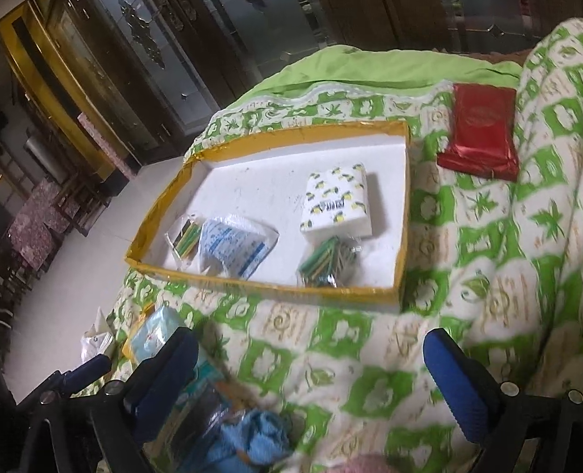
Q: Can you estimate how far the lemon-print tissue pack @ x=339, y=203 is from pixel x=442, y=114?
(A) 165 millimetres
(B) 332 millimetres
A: (A) 165 millimetres
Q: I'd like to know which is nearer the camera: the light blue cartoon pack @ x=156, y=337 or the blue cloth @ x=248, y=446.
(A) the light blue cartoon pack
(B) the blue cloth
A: (B) the blue cloth
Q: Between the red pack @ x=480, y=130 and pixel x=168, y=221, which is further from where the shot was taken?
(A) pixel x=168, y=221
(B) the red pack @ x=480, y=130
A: (A) pixel x=168, y=221
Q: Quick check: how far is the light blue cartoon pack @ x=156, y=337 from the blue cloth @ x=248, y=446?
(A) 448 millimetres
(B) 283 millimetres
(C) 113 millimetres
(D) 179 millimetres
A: (C) 113 millimetres
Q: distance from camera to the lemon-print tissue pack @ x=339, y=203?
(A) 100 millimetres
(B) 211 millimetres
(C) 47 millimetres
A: (B) 211 millimetres
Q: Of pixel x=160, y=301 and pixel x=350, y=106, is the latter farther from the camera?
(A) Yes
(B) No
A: (A) Yes
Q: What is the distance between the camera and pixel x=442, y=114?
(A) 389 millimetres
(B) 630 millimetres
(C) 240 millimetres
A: (C) 240 millimetres
